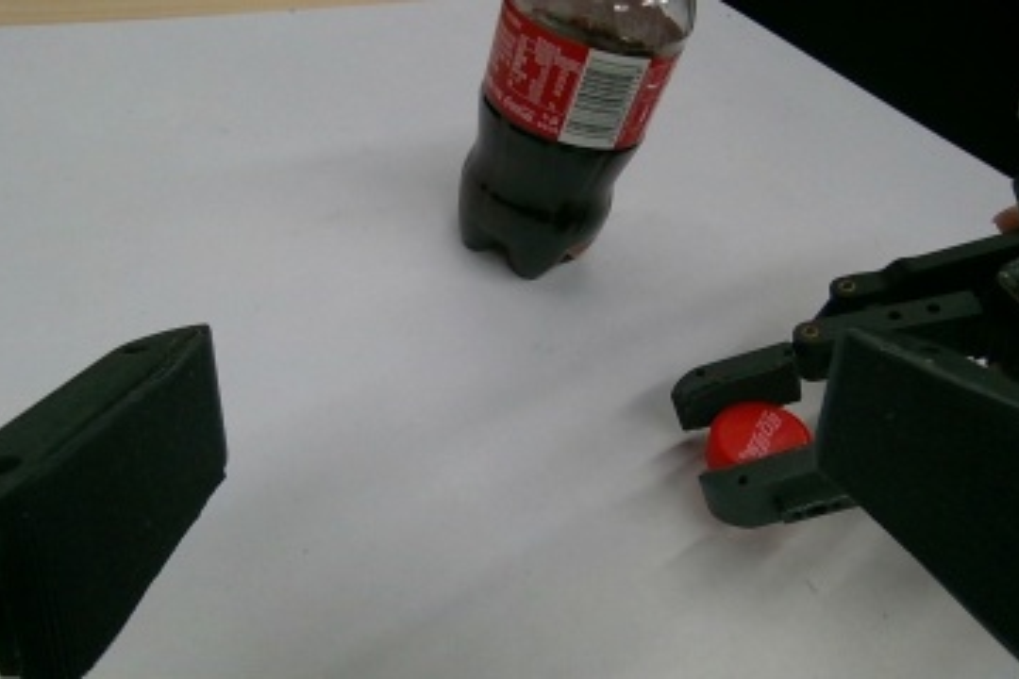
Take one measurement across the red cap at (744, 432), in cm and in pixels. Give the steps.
Physical size ≈ 2.8 cm
Edge pixels: (710, 441), (798, 419)
Size in pixels = √((798 - 710)² + (441 - 419)²) = 91 px
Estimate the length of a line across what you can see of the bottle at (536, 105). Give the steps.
Physical size ≈ 5.8 cm
Edge pixels: (484, 82), (633, 150)
Size in pixels = √((633 - 484)² + (150 - 82)²) = 164 px
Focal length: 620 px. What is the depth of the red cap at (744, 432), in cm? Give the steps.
Distance = focal length · physical size / size in pixels = 620 · 2.8 / 91 = 19.1 cm
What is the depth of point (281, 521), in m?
0.172
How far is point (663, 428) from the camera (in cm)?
22.1
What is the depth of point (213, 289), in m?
0.219
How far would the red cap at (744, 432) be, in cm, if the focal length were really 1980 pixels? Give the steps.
Distance = focal length · physical size / size in pixels = 1980 · 2.8 / 91 = 60.9 cm
